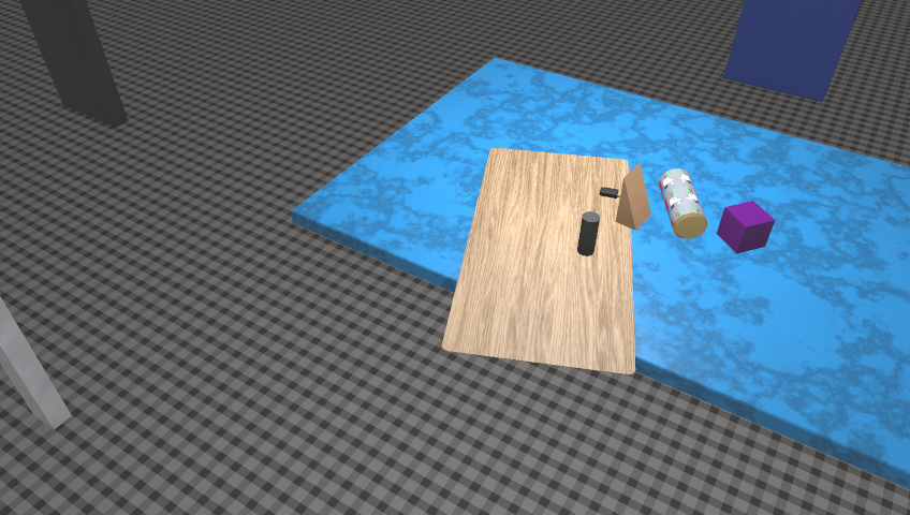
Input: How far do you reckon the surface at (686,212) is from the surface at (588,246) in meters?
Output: 0.167
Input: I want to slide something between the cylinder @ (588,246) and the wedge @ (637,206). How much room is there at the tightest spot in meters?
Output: 0.082
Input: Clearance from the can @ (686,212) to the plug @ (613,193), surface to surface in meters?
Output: 0.059
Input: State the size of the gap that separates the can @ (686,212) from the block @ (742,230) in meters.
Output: 0.025
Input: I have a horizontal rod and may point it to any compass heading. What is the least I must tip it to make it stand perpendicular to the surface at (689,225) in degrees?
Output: 0
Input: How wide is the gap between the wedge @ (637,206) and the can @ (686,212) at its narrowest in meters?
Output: 0.025
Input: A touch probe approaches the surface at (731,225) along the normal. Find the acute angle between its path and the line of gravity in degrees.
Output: 90
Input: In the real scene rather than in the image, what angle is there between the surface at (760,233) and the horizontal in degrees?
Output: 90
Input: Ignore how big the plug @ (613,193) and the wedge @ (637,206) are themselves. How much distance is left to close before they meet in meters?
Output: 0.022
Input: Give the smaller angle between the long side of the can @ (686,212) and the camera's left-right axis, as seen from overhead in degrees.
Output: 88
